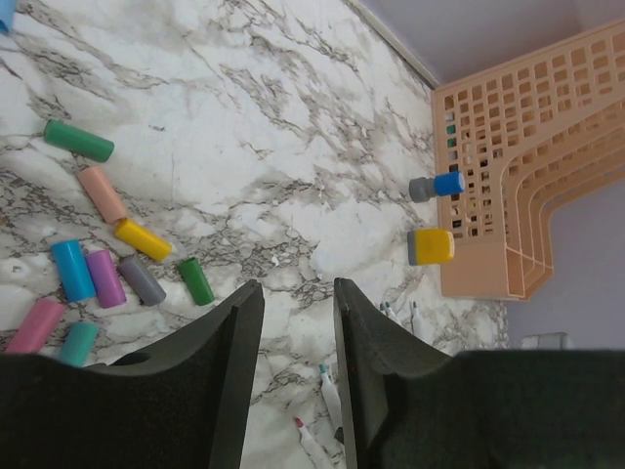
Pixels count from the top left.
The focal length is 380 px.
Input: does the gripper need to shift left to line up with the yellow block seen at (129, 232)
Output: Yes
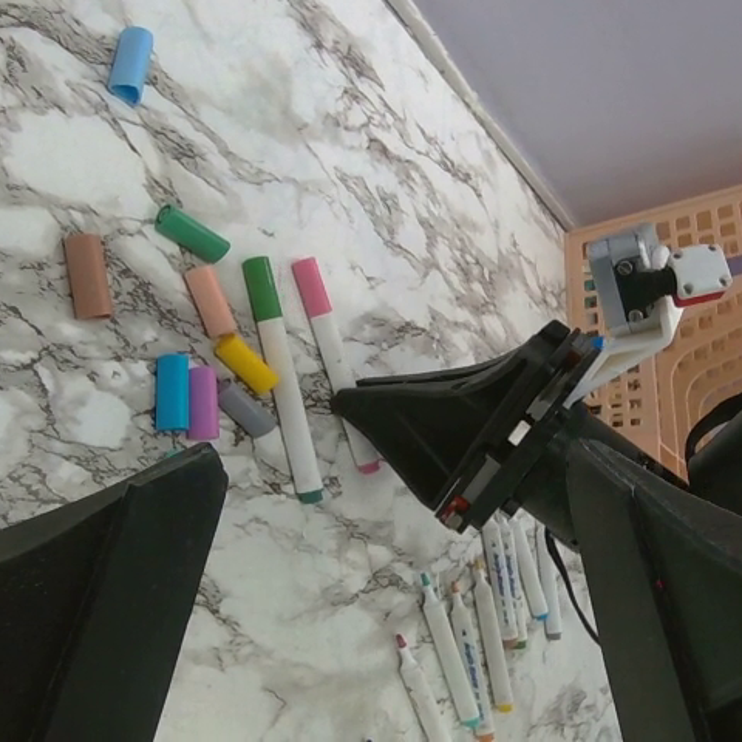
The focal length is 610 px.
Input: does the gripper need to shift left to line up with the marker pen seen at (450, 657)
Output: No
